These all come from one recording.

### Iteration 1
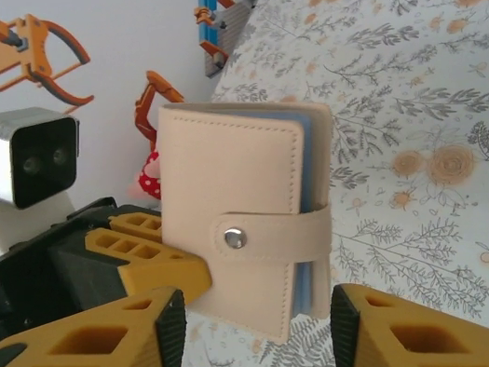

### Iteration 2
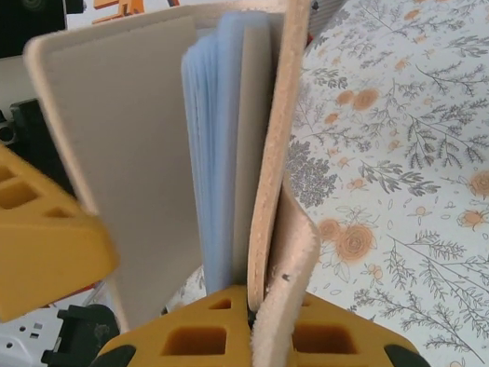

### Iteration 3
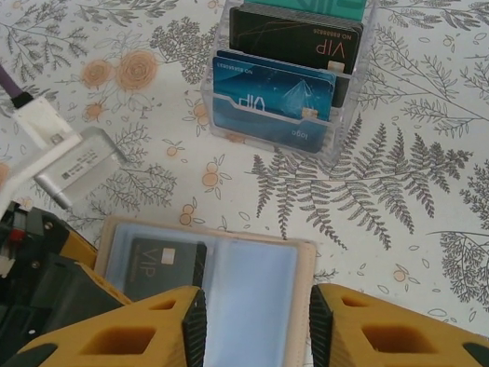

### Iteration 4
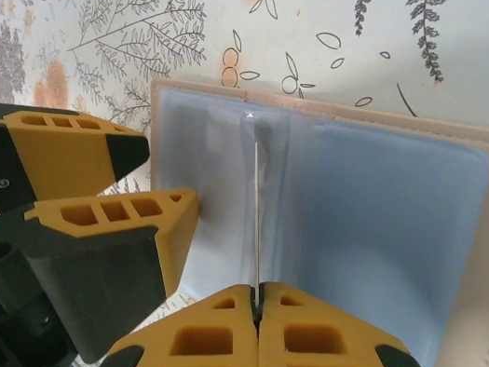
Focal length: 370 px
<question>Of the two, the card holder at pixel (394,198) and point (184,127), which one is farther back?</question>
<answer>Point (184,127).</answer>
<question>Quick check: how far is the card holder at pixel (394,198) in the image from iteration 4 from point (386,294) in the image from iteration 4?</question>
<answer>Around 0.032 m.</answer>
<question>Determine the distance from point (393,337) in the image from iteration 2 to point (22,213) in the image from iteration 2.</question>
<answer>Somewhere around 0.096 m.</answer>
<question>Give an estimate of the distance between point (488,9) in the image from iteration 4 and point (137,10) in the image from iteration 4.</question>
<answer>About 0.164 m apart.</answer>
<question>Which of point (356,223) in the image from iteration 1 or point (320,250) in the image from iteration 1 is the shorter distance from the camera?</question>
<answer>Point (320,250) in the image from iteration 1, it seems.</answer>
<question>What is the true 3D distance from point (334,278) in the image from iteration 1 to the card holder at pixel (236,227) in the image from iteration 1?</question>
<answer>0.251 m</answer>
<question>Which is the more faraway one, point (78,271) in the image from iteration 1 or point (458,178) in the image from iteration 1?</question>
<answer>That would be point (458,178) in the image from iteration 1.</answer>
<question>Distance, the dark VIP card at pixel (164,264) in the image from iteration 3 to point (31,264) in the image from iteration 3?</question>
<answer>Around 0.106 m, point to point.</answer>
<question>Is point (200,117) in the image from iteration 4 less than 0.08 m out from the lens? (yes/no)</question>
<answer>no</answer>
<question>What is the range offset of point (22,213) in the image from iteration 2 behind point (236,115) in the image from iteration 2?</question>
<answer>Approximately 0.025 m.</answer>
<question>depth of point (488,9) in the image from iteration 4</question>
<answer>It's roughly 0.085 m from the lens.</answer>
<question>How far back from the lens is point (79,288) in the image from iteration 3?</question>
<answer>Point (79,288) in the image from iteration 3 sits about 0.179 m away.</answer>
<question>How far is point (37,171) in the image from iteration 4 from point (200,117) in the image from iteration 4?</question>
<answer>Straight line: 0.078 m.</answer>
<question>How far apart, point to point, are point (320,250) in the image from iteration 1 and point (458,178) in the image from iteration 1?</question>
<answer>0.231 m</answer>
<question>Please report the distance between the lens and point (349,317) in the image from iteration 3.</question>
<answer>I'd estimate 0.073 m.</answer>
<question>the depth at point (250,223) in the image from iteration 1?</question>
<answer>Close to 0.155 m.</answer>
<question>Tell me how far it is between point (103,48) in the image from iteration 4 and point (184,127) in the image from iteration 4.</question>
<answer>Roughly 0.091 m in a straight line.</answer>
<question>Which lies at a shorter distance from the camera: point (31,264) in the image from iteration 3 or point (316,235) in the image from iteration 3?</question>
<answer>The closer one is point (31,264) in the image from iteration 3.</answer>
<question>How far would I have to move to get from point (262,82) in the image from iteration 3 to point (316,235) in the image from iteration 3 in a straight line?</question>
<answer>Roughly 0.117 m in a straight line.</answer>
